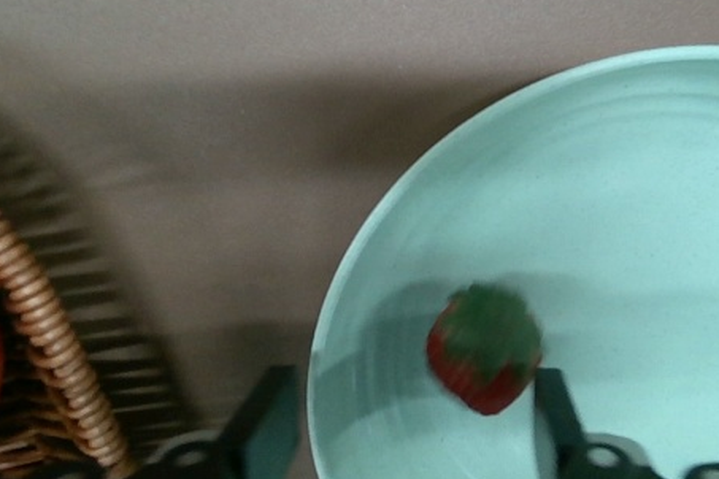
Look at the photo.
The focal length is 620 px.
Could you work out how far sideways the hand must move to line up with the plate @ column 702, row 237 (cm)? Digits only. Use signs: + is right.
8.3
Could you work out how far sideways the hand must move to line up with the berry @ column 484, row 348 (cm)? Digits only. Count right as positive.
1.9
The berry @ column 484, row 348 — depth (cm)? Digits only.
16.3
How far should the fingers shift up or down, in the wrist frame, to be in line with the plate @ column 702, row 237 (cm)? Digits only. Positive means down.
-3.9
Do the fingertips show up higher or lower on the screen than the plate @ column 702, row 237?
lower
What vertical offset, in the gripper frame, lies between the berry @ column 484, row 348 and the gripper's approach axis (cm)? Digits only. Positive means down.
-1.3
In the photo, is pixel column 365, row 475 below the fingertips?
yes
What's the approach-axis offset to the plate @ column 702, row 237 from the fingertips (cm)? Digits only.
1.8
